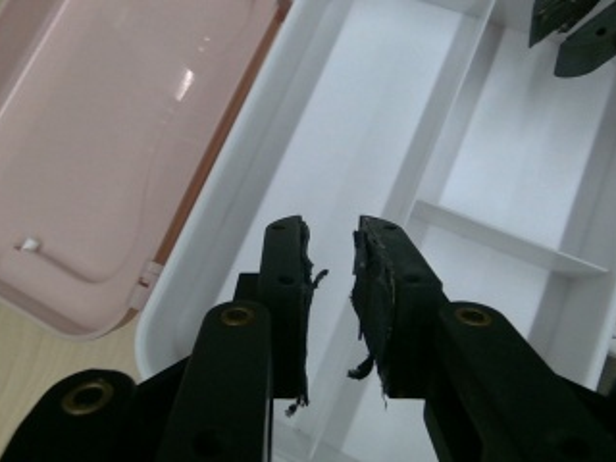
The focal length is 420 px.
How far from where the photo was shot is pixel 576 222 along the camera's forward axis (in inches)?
7.17

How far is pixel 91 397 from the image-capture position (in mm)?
58

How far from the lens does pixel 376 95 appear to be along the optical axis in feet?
0.654

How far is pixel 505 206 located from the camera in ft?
0.608

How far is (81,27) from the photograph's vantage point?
0.789ft

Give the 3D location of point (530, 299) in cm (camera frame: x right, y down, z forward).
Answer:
(9.4, 2.9, 17.8)

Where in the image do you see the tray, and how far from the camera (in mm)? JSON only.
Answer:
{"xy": [205, 239], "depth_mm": 177}

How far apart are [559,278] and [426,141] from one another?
0.081 m

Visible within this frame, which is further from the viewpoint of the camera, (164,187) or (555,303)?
(164,187)

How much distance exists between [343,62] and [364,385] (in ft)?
0.493

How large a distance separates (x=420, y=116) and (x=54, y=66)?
0.209 metres

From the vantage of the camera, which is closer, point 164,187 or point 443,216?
point 443,216

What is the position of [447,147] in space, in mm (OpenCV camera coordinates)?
(63, -38, 192)

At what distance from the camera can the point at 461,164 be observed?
0.623 ft

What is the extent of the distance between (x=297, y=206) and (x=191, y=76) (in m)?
0.095

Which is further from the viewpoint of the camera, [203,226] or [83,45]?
[83,45]

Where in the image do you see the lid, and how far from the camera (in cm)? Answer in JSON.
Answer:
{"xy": [79, 145], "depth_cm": 22.3}

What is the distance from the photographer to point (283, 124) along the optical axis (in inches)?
7.86

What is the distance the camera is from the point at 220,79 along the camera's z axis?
21.5 centimetres
